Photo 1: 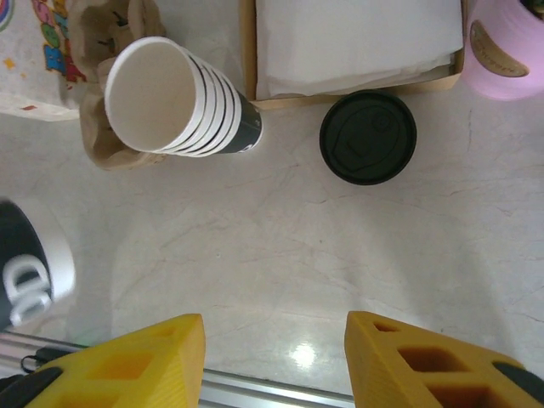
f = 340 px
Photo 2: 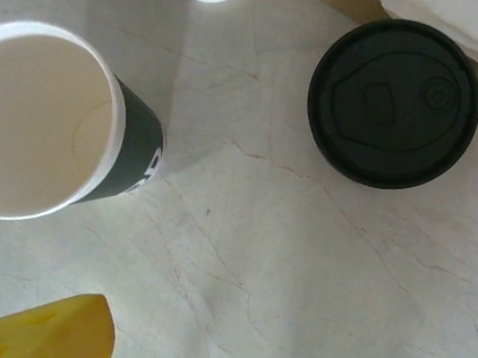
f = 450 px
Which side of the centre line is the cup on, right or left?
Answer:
left
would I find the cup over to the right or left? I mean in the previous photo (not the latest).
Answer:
left
